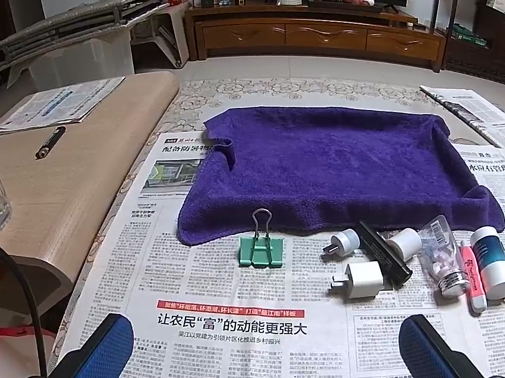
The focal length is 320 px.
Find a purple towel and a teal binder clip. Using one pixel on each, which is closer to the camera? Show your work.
Purple towel: pixel (322, 167), depth ≈ 39.8 cm
Teal binder clip: pixel (262, 253), depth ≈ 29.8 cm
Comparison: 29.8 < 39.8
Closer: teal binder clip
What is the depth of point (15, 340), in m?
0.406
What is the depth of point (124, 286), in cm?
28.6
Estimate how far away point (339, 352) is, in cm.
24.1
